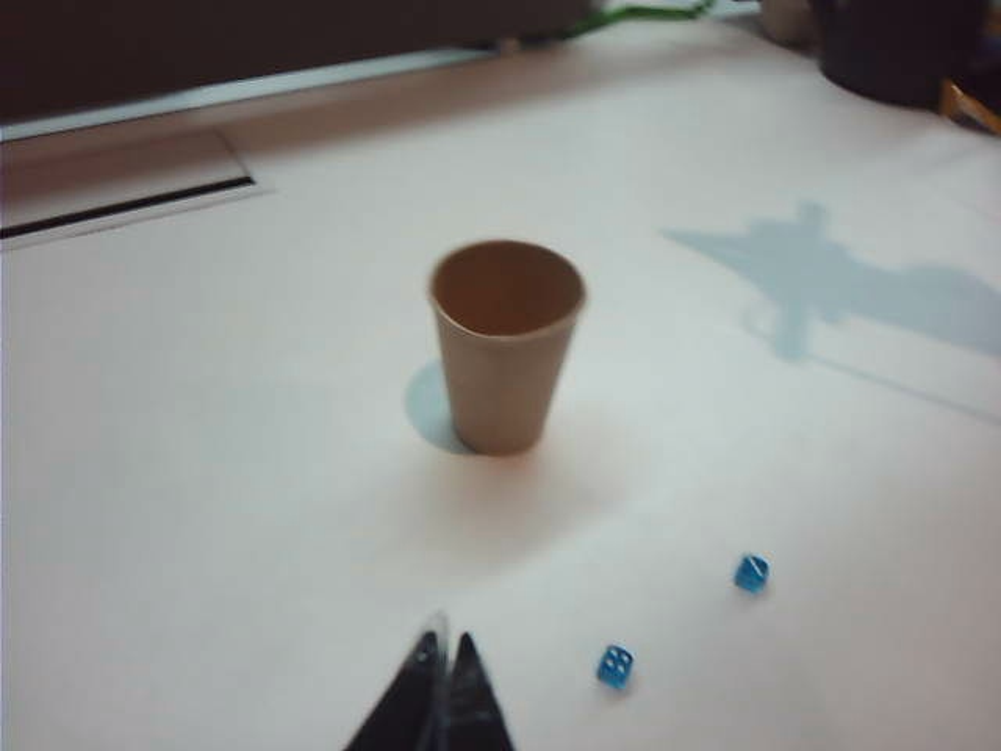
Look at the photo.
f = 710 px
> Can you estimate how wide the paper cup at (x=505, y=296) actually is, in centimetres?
~6.0 centimetres
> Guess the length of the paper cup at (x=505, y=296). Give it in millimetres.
~105 millimetres
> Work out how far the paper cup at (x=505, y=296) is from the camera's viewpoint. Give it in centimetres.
~36.2 centimetres
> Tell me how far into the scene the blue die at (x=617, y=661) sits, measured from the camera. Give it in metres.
~0.288 metres
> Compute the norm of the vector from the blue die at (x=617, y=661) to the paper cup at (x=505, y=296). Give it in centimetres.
~17.9 centimetres
